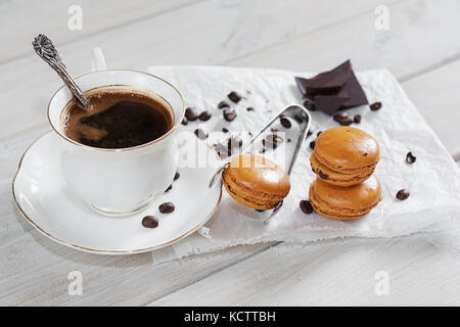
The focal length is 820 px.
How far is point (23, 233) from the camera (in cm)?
54.5
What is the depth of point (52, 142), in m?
0.576
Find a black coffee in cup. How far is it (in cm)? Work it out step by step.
Pixel: (118, 119)
Opposite edges: (61, 123), (173, 114)
Size in the image = sqrt((173 - 61)**2 + (123 - 114)**2) = 112 px
True size ~ 7.3 cm
Depth = focal length * true size / size in the image = 820 * 7.3 / 112 = 53.4 cm
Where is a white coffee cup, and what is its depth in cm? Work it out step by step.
Pixel: (123, 165)
Opposite edges: (113, 215), (125, 71)
Size in the image = sqrt((125 - 113)**2 + (215 - 71)**2) = 144 px
True size ~ 9.3 cm
Depth = focal length * true size / size in the image = 820 * 9.3 / 144 = 53.0 cm
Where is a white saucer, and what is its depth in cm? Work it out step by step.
Pixel: (99, 228)
Opposite edges: (13, 195), (210, 216)
Size in the image = sqrt((210 - 13)**2 + (216 - 195)**2) = 198 px
True size ~ 13.0 cm
Depth = focal length * true size / size in the image = 820 * 13.0 / 198 = 53.8 cm
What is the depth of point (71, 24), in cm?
74.5
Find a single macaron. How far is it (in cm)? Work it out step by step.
Pixel: (345, 198)
Opposite edges: (310, 200), (380, 196)
Size in the image = sqrt((380 - 310)**2 + (200 - 196)**2) = 70 px
True size ~ 4.7 cm
Depth = focal length * true size / size in the image = 820 * 4.7 / 70 = 55.1 cm
